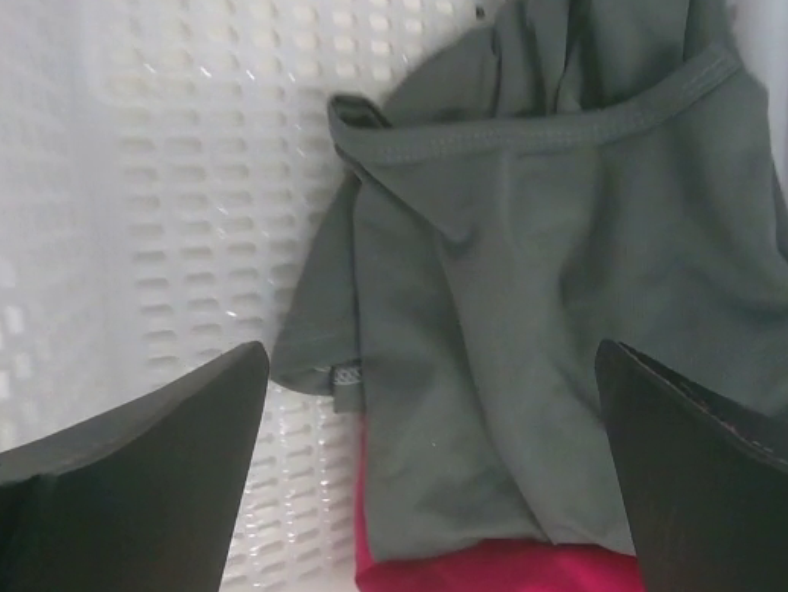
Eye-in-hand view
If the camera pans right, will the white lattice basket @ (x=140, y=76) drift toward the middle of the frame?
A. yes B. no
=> B
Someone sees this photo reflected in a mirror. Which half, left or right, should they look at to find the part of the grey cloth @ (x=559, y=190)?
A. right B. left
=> B
